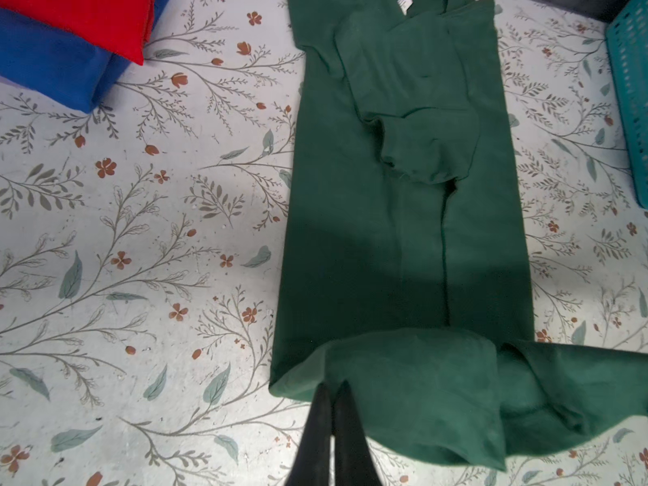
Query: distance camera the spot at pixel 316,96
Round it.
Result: 11 inches
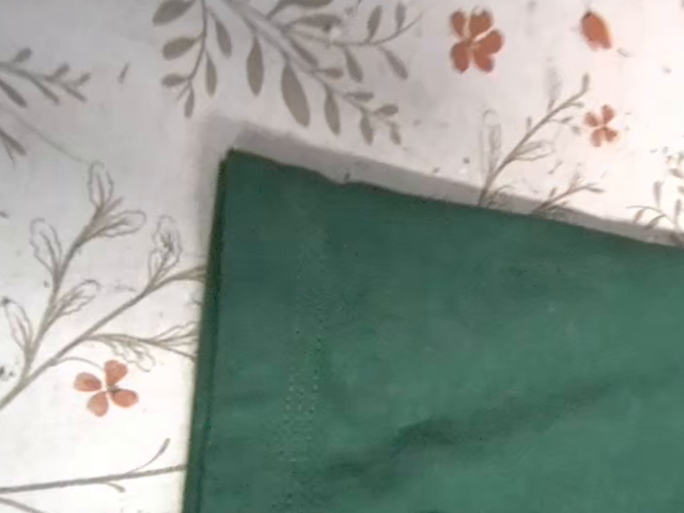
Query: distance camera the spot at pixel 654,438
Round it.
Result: 8 inches
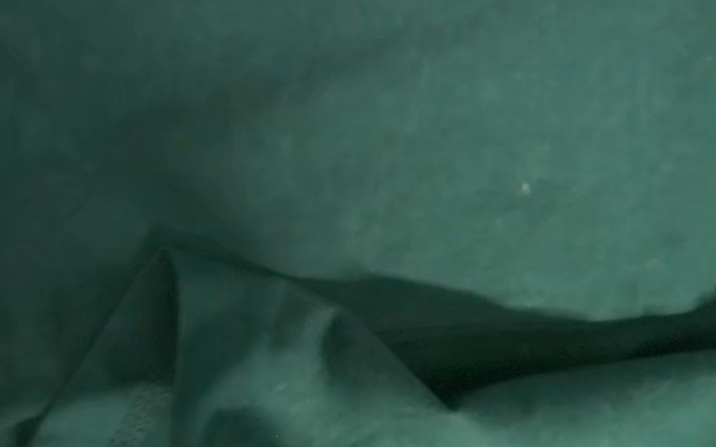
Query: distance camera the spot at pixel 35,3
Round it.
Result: 4 inches
